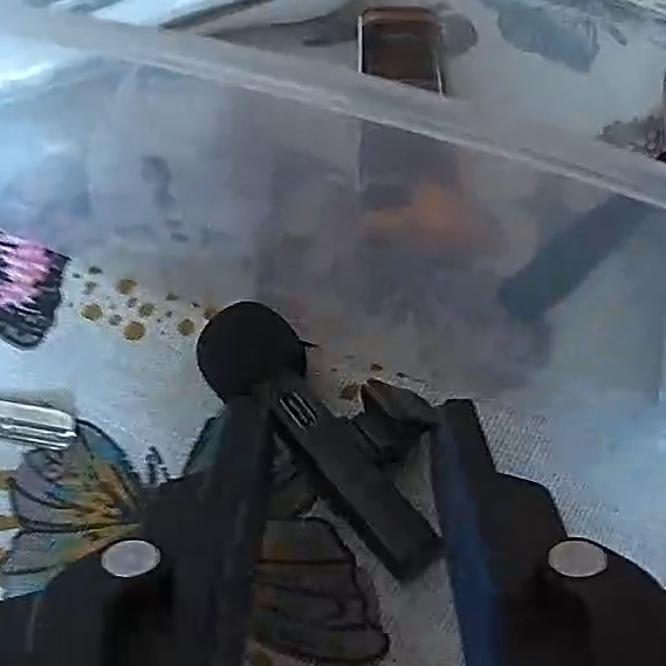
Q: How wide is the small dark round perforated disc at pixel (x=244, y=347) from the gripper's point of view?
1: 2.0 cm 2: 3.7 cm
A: 1: 2.0 cm
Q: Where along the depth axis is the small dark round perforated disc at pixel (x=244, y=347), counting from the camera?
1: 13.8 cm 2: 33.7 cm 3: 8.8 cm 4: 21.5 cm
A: 1: 13.8 cm
